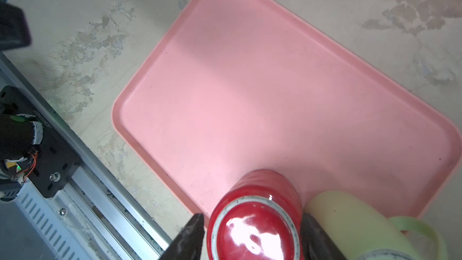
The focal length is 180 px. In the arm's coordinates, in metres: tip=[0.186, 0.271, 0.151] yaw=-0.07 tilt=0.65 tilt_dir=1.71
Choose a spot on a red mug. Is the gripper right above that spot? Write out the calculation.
Red mug: pixel (254, 247)
Where the gripper would land: (260, 203)
Error right in the picture ~ -0.006 m
Error up in the picture ~ -0.030 m
Picture right, in the arm's axes = (cos(yaw), sin(yaw)) = (cos(-0.07), sin(-0.07)) = (0.998, -0.070)
Picture up, in the arm's axes = (-sin(yaw), cos(yaw)) = (0.070, 0.998)
Move = error right * picture right + error up * picture up = -0.006 * (0.998, -0.070) + (-0.030) * (0.070, 0.998) = (-0.008, -0.030) m
New position = tip + move = (0.186, 0.271) + (-0.008, -0.030) = (0.178, 0.241) m
Length of the move = sqrt((-0.008)**2 + (-0.030)**2) = 0.031 m
Lined up (within 0.02 m)? 0.031 >= 0.02, so no
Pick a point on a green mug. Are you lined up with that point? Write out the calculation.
Green mug: pixel (368, 236)
Where the gripper would land: (260, 203)
Error right in the picture ~ 0.073 m
Error up in the picture ~ -0.017 m
Picture right, in the arm's axes = (cos(yaw), sin(yaw)) = (cos(-0.07), sin(-0.07)) = (0.998, -0.070)
Picture up, in the arm's axes = (-sin(yaw), cos(yaw)) = (0.070, 0.998)
Move = error right * picture right + error up * picture up = 0.073 * (0.998, -0.070) + (-0.017) * (0.070, 0.998) = (0.072, -0.022) m
New position = tip + move = (0.186, 0.271) + (0.072, -0.022) = (0.258, 0.249) m
Length of the move = sqrt(0.072**2 + (-0.022)**2) = 0.075 m
Lined up (within 0.02 m)? 0.075 >= 0.02, so no
